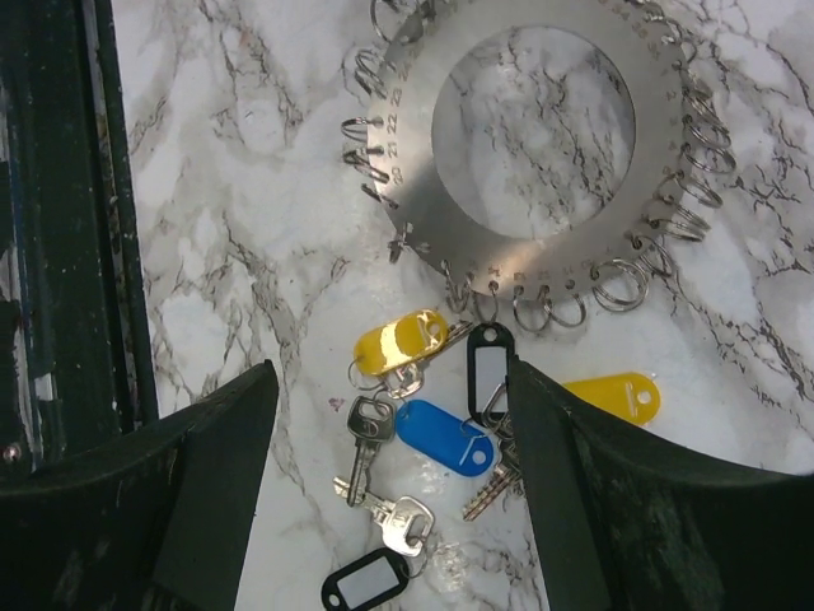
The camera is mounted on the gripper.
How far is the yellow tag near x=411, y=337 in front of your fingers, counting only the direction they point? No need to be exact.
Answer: 6 centimetres
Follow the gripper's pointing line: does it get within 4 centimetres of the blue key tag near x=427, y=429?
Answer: No
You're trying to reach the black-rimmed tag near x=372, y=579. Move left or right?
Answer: Left
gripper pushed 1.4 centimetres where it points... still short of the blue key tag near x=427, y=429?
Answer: Yes
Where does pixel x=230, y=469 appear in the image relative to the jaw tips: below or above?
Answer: Below
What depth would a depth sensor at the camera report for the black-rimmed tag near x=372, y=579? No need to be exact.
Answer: 23 centimetres
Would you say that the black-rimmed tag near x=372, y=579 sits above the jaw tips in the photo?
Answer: No
